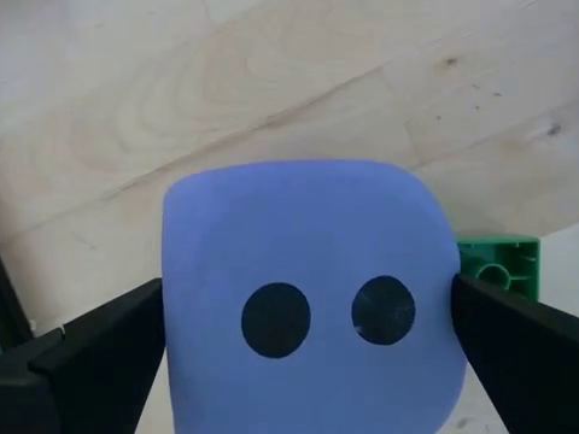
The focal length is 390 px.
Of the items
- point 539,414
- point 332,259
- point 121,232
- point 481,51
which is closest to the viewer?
point 539,414

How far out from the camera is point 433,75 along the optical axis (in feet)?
0.469

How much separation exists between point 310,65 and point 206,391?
116 mm

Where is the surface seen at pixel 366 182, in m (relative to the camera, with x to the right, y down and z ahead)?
(0.019, -0.009, 0.100)

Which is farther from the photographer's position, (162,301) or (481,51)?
(481,51)

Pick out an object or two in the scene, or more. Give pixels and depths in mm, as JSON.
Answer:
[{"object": "purple die", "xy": [310, 295], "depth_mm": 97}, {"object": "green brick", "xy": [499, 268], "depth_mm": 129}]

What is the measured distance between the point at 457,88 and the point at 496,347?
3.69 inches

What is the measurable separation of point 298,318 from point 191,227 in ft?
0.114

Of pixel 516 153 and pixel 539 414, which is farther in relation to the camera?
pixel 516 153

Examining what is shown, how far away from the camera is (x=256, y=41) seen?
0.487 feet

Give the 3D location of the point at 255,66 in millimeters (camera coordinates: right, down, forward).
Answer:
(-13, -58, 150)

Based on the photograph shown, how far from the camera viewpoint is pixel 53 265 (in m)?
0.176

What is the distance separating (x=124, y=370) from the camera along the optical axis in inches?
3.08

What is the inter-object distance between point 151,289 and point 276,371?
0.037 meters

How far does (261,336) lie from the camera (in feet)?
0.313

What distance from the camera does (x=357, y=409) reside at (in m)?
0.099

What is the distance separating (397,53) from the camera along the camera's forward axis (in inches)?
5.63

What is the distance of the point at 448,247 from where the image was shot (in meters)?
0.103
